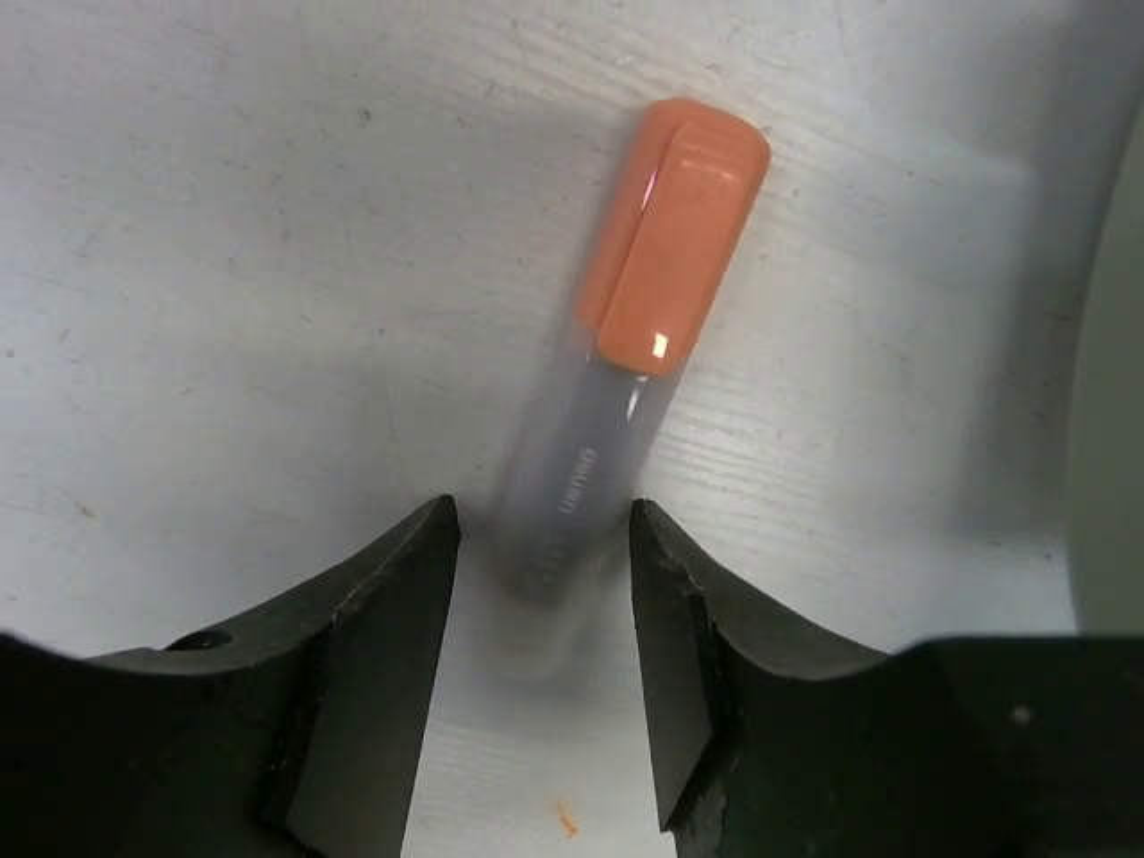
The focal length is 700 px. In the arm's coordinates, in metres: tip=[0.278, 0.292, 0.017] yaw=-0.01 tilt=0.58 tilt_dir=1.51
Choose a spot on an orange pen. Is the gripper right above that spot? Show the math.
Orange pen: pixel (698, 161)
Where the gripper would land: (542, 515)
Gap right in the image ≈ 0.025 m
Gap up in the image ≈ 0.069 m
Image right, in the arm's axes = (cos(yaw), sin(yaw)) = (cos(-0.01), sin(-0.01)) = (1.000, -0.010)
Image up, in the arm's axes = (-sin(yaw), cos(yaw)) = (0.010, 1.000)
Move = gap right · image right + gap up · image up = 0.025 · (1.000, -0.010) + 0.069 · (0.010, 1.000) = (0.026, 0.069) m
New position = tip + move = (0.278, 0.292) + (0.026, 0.069) = (0.304, 0.361) m
Distance to move = √(0.026² + 0.069²) = 0.074 m
Lined up (within 0.02 m)? 0.074 ≥ 0.02, so no
